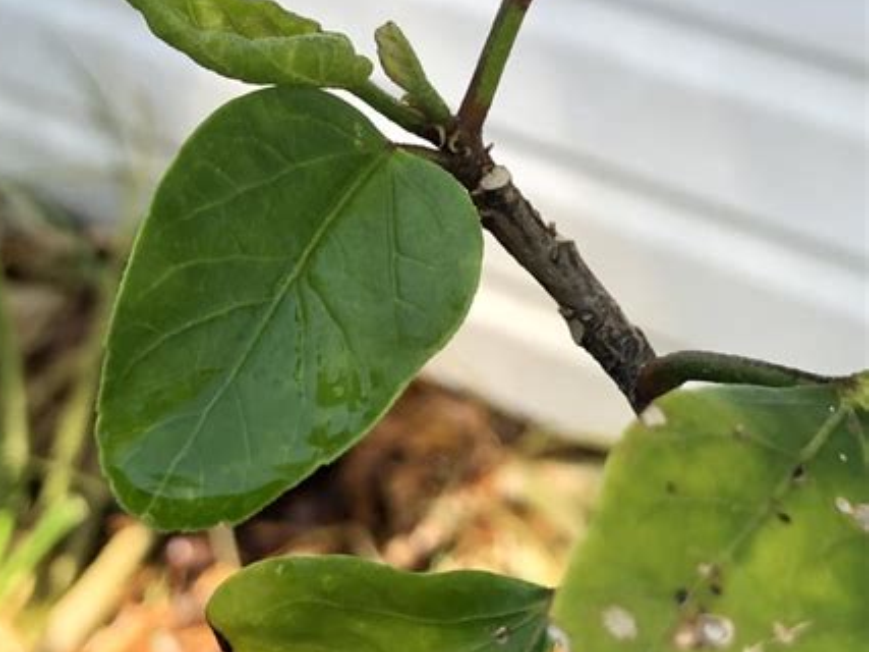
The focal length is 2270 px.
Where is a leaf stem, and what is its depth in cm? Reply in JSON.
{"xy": [715, 373], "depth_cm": 22.5}
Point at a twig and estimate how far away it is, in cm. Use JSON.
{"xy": [566, 282], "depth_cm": 24.0}
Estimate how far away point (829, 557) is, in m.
0.213
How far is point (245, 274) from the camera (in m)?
0.232
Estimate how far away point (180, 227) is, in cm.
22.6
